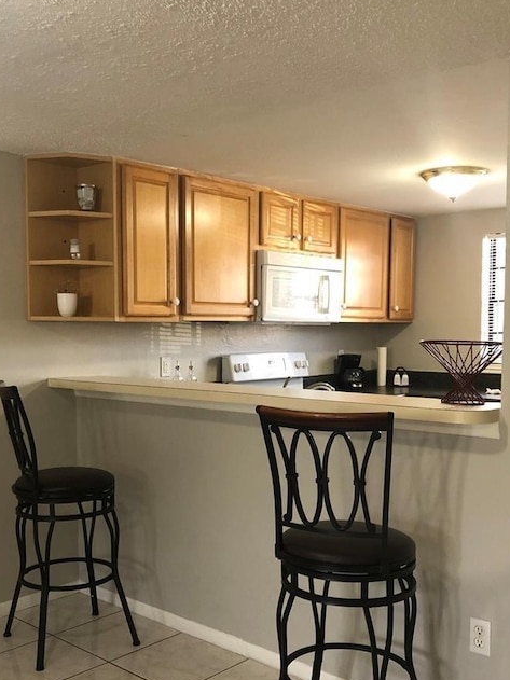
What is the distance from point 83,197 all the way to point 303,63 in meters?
1.50

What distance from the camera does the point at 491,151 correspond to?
332 cm

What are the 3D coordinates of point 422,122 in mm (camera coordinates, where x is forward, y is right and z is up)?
(2888, 639, 830)

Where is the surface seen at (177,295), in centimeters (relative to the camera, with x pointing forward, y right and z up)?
(374, -39, 22)

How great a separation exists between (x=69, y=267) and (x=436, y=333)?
113 inches

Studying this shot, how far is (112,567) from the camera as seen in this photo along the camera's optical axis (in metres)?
3.05

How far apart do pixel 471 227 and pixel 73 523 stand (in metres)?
3.28

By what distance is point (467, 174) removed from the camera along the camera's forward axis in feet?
12.0

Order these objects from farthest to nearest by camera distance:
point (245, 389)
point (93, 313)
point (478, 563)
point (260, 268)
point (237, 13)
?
point (260, 268), point (93, 313), point (245, 389), point (478, 563), point (237, 13)

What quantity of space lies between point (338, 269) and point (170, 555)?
2.24 meters

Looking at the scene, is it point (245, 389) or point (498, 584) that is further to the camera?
point (245, 389)

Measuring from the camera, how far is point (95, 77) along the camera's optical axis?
2.40 m

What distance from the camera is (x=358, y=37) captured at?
2057 mm

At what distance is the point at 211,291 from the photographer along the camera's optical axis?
392 centimetres

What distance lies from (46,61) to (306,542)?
5.29 feet

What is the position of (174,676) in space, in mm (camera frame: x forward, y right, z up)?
(2712, -305, -1270)

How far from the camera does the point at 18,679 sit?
268cm

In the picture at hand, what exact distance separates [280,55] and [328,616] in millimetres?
1880

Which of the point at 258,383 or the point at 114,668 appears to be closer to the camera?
the point at 114,668

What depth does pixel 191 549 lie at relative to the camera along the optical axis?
3.09m

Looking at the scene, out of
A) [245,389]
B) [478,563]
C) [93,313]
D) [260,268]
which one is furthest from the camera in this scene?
[260,268]

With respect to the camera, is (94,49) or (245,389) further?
(245,389)

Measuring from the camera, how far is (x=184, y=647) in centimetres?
296
